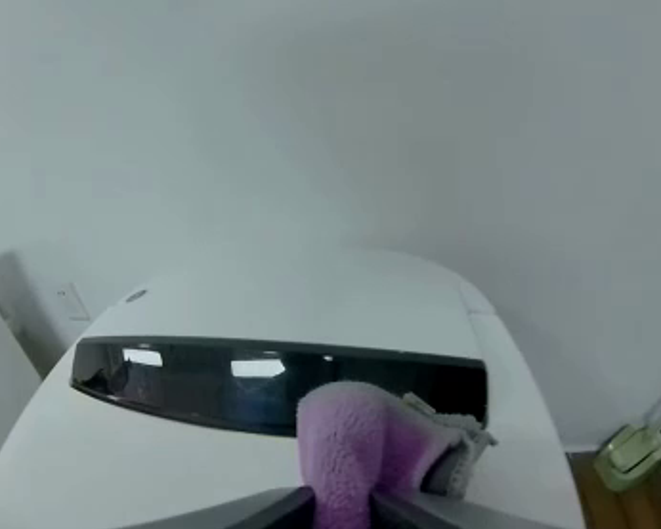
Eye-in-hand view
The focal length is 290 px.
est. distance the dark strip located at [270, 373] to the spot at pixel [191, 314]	8.6 cm
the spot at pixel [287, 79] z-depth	28.3 cm
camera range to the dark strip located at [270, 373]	14.3 cm
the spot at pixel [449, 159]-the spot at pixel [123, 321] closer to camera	The spot at pixel [123, 321]
